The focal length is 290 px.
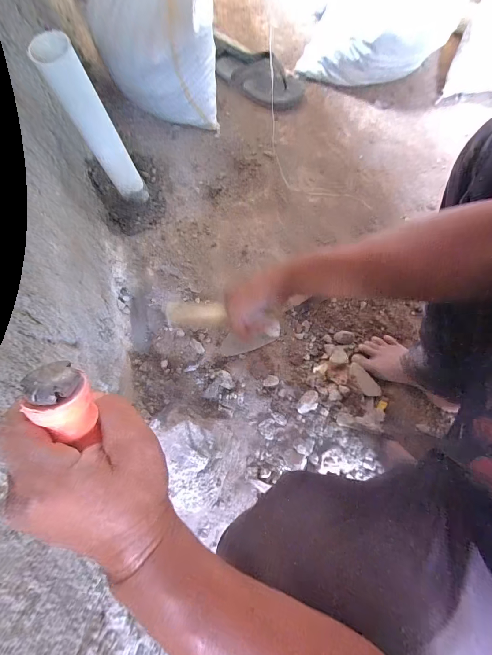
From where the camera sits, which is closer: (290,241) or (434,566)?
(434,566)

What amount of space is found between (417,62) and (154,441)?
1028 mm

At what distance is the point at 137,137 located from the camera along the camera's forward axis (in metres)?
0.743

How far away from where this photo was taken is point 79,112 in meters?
0.465

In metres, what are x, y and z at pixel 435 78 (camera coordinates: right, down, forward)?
(0.489, -0.644, 0.747)

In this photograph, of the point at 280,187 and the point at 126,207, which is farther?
the point at 280,187

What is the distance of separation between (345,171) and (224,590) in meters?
0.828

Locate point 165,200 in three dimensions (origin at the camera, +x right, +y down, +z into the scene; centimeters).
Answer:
(-19.8, -31.4, 71.6)

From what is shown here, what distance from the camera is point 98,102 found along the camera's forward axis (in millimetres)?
472

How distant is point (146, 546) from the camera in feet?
0.594

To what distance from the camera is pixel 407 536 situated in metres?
0.266

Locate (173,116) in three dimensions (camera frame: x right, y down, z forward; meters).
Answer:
(-0.185, -0.537, 0.736)

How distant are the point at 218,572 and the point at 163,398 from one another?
42.2cm

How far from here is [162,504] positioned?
0.628ft

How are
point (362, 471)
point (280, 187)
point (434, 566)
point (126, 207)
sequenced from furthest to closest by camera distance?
point (280, 187) > point (126, 207) > point (362, 471) > point (434, 566)

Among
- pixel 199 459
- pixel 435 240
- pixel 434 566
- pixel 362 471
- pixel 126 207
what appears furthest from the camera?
pixel 126 207

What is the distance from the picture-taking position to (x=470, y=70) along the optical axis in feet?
2.491

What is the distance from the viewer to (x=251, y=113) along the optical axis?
30.52 inches

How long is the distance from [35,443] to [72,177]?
1.806 ft

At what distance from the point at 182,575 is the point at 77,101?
61.7cm

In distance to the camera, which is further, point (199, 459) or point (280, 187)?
point (280, 187)

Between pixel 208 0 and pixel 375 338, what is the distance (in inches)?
33.29

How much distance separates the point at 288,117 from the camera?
0.766 metres
